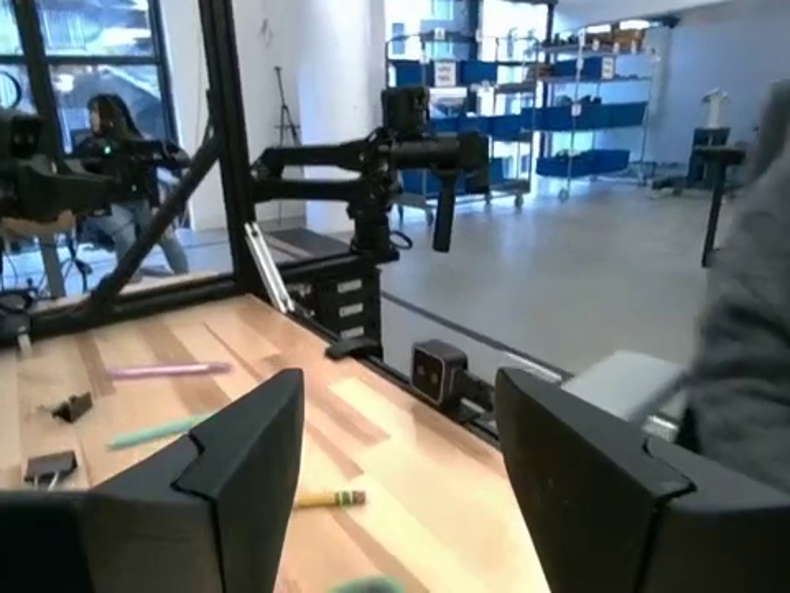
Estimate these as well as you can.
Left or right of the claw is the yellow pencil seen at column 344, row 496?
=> Left.
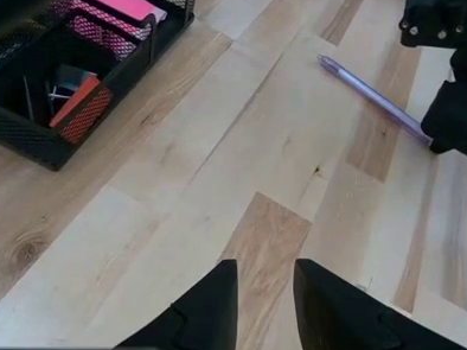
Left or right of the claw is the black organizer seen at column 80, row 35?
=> Left.
